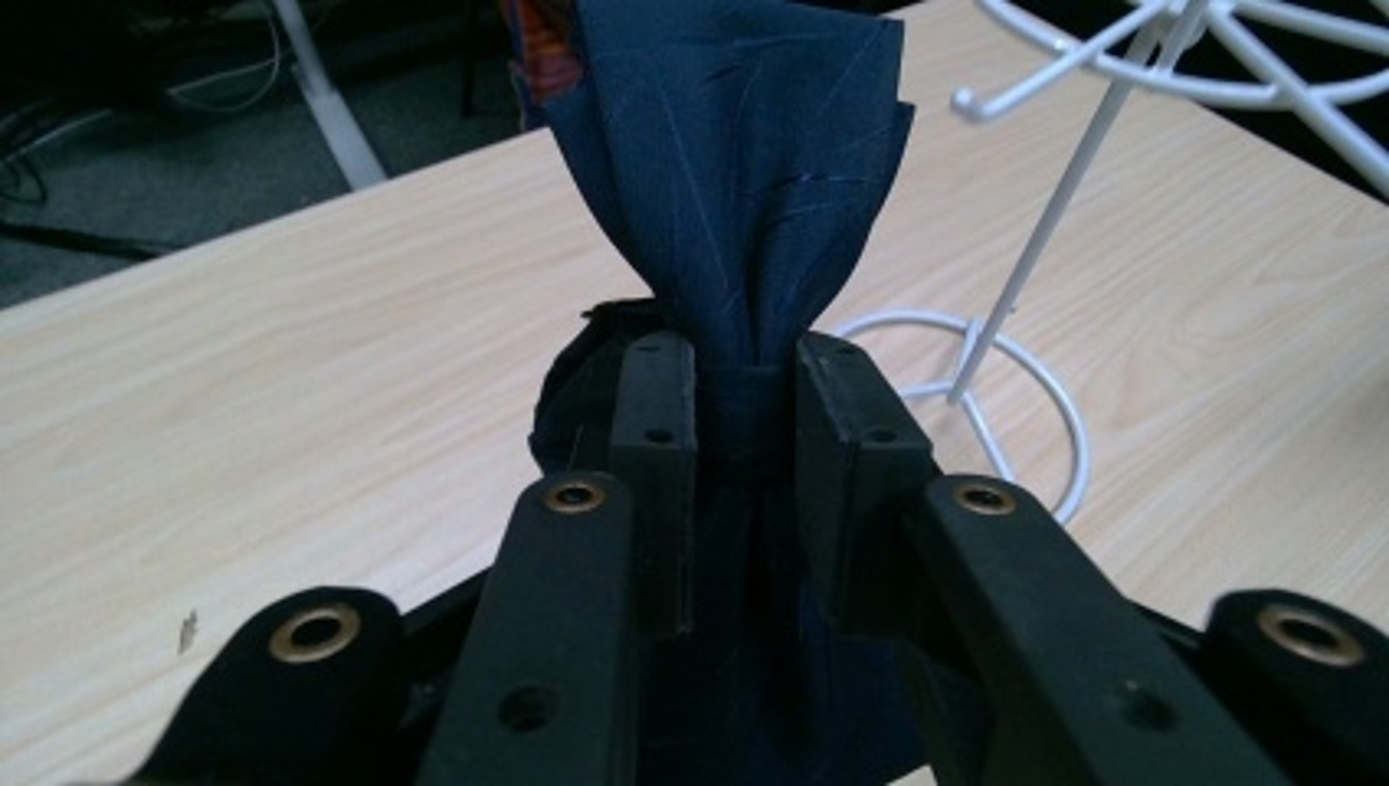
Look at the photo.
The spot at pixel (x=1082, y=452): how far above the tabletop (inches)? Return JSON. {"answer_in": 0.0}
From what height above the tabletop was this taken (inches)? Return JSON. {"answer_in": 11.0}
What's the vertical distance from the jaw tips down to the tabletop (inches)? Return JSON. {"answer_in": 7.4}
